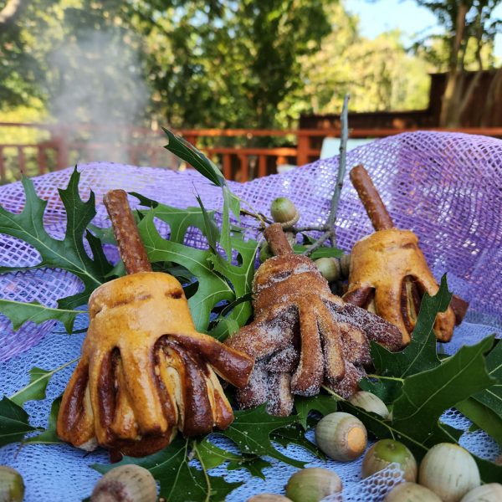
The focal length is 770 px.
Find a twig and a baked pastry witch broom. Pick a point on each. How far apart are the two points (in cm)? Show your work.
Twig: at (338, 186), depth ≈ 44.8 cm
Baked pastry witch broom: at (145, 361), depth ≈ 30.0 cm
Gap across the image ≈ 12.2 cm
Depth gap = 44.8 − 30.0 = 14.8 cm
Total distance = √(gap across the image² + depth gap²) = √(12.2² + 14.8²) = 19.2 cm
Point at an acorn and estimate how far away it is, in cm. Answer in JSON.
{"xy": [125, 485], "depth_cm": 27.7}
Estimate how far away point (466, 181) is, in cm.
43.0
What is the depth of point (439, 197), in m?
0.449
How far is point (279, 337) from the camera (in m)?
0.336
